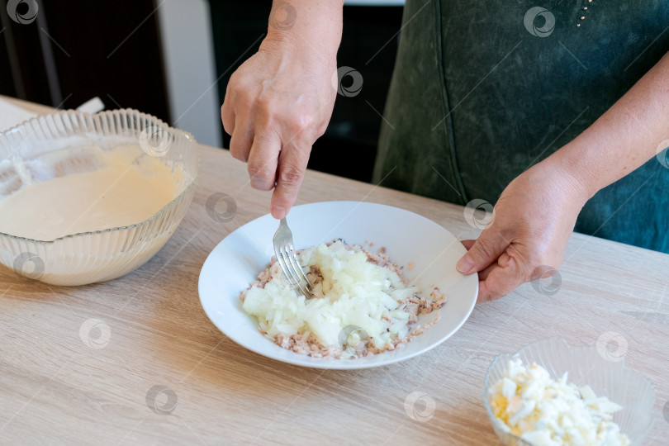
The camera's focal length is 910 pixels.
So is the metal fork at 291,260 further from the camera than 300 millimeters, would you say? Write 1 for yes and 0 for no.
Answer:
1
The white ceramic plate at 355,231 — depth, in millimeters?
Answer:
811
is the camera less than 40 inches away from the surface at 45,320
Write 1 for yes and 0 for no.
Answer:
1
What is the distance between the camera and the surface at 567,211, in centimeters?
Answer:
73.3
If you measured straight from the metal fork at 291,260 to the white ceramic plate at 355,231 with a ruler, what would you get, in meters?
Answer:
0.078
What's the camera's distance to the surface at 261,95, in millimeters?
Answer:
718
